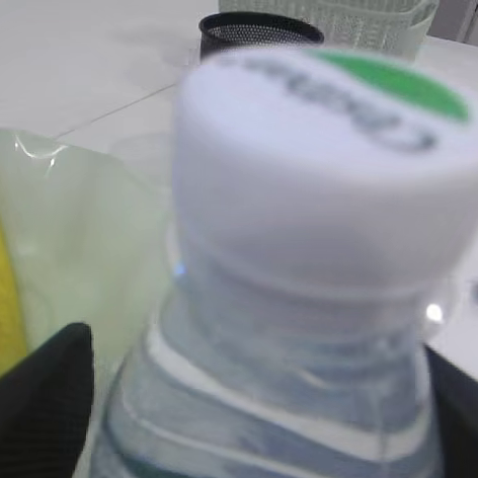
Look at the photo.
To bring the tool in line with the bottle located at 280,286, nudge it right.
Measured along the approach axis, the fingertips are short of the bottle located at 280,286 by 16.1 cm.
